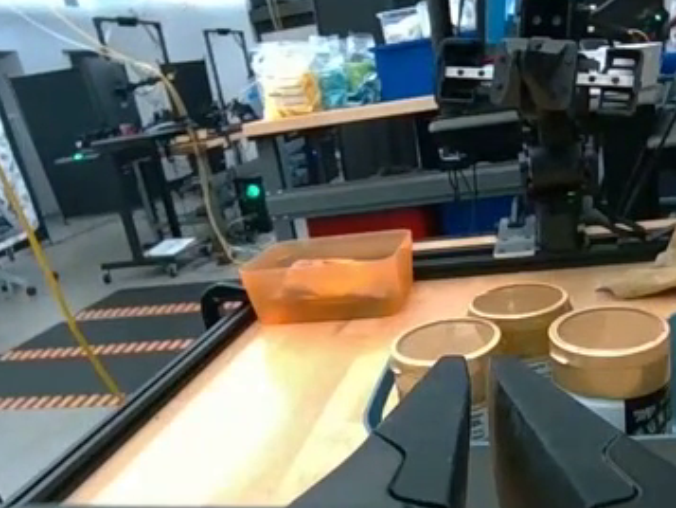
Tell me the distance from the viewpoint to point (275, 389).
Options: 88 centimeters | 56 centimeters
56 centimeters
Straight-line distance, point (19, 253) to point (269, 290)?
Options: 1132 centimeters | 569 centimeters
569 centimeters
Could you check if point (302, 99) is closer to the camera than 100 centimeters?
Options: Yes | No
No
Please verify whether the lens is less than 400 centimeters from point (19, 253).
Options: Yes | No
No
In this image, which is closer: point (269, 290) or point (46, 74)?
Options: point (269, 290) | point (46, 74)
point (269, 290)
